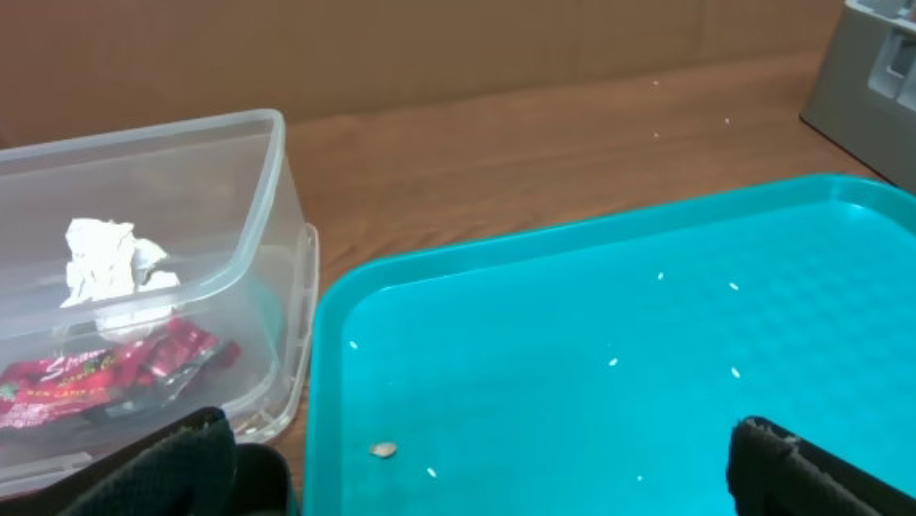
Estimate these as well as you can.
### how much do we shift the wrist sideways to center the fingers on the teal tray at (782,300)
Answer in cm.
right 18.1 centimetres

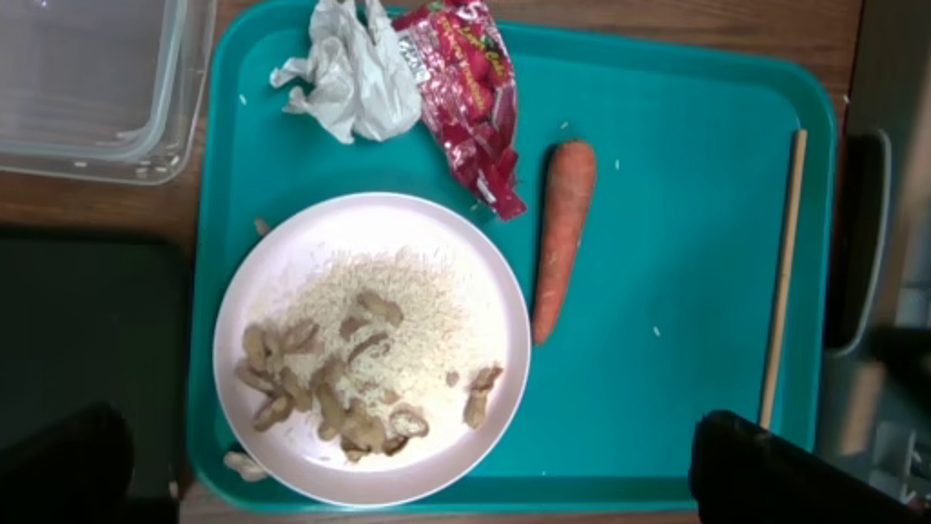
### how much do we shift the wrist sideways to center the fingers on the teal tray at (688,115)
Answer in cm.
right 18.6 centimetres

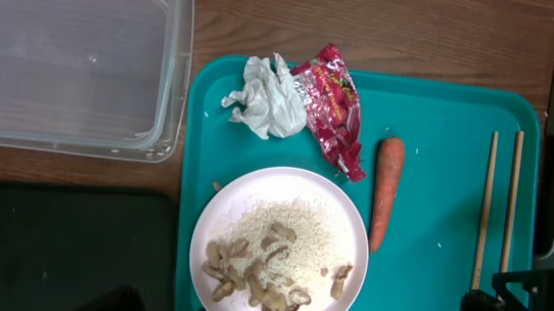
### how much do we shift the wrist sideways to center the fingers on the teal tray at (446,117)
Answer in cm.
right 17.1 centimetres

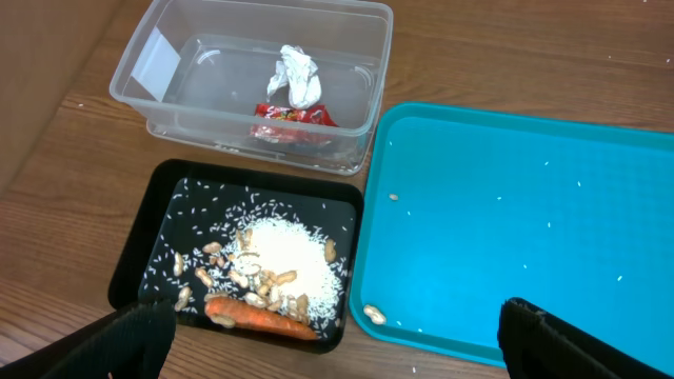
### how much do we shift the wrist sideways to center the fingers on the teal tray at (530,216)
Answer in cm.
right 23.2 centimetres

